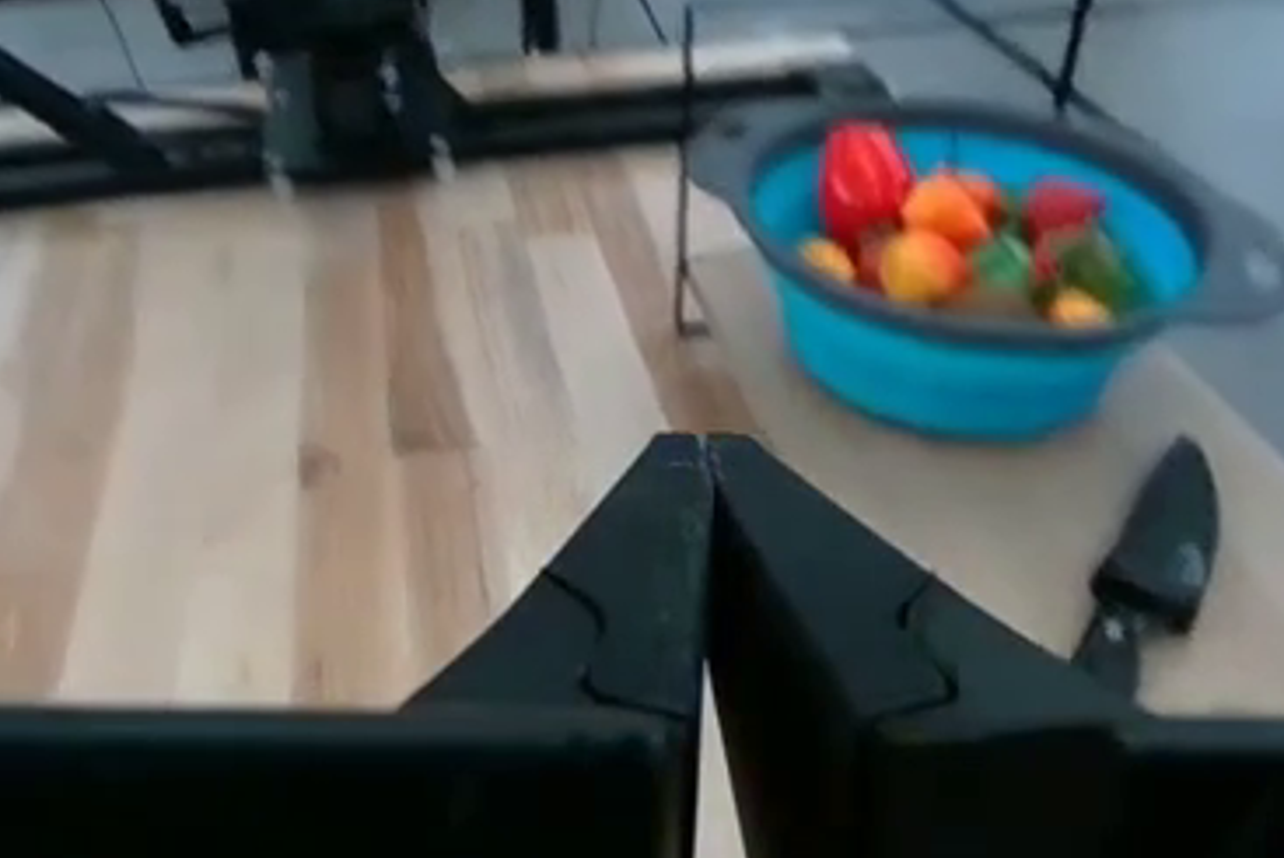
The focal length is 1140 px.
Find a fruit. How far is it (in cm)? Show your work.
Position in the image: (925, 267)
Opposite edges: (879, 266), (967, 266)
Span in the image = 967 - 879 = 88 px
Real span ≈ 3.4 cm
Depth = focal length × real span / span in the image = 1140 × 3.4 / 88 = 44.0 cm
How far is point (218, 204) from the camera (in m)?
0.74
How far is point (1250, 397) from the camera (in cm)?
189.1
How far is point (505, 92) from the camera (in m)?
0.84
